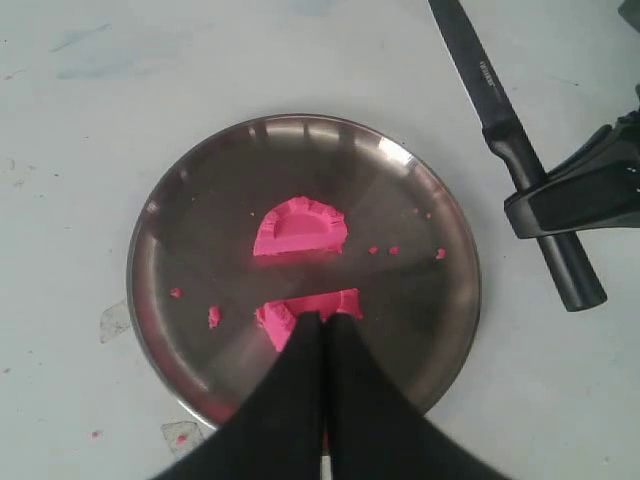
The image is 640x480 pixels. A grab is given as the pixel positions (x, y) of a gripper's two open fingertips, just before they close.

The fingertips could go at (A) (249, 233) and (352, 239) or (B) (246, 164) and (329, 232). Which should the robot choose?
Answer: A

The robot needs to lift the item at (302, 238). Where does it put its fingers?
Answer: [[241, 243], [350, 227]]

